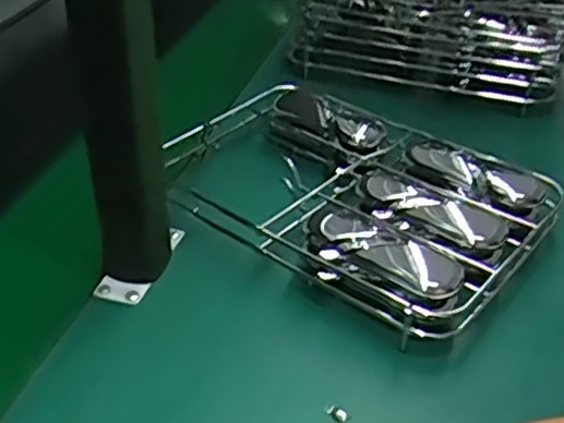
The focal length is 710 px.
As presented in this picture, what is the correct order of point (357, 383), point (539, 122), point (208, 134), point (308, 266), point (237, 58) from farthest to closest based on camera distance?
1. point (237, 58)
2. point (539, 122)
3. point (208, 134)
4. point (308, 266)
5. point (357, 383)

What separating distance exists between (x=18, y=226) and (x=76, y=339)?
0.642 ft

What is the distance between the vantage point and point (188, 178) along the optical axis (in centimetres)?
74.9

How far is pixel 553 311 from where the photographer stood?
59.2 centimetres

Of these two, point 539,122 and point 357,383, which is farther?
point 539,122

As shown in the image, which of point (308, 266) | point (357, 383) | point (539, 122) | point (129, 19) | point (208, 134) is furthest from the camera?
point (539, 122)

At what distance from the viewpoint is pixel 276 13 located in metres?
1.209

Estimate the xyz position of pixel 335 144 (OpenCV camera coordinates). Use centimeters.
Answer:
(5.5, -6.9, 74.0)

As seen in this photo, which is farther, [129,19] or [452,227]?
[452,227]

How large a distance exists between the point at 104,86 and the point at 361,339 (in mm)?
271

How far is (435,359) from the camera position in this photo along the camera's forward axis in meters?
0.540

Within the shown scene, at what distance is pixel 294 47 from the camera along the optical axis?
934 mm

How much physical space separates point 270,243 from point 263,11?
0.696 metres

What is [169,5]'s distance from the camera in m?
1.339

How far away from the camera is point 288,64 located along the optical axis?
3.138ft

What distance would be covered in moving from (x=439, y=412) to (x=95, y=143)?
1.042 feet

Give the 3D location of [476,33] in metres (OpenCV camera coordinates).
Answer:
(0.242, -0.222, 0.896)

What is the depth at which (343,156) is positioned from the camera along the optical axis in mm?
734

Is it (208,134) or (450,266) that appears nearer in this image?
(450,266)

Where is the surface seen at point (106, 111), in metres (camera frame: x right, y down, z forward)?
(-0.124, -0.070, 0.498)

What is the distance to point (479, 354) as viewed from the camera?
1.786 ft

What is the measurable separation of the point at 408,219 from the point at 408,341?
122mm

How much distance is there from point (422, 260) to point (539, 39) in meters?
0.456
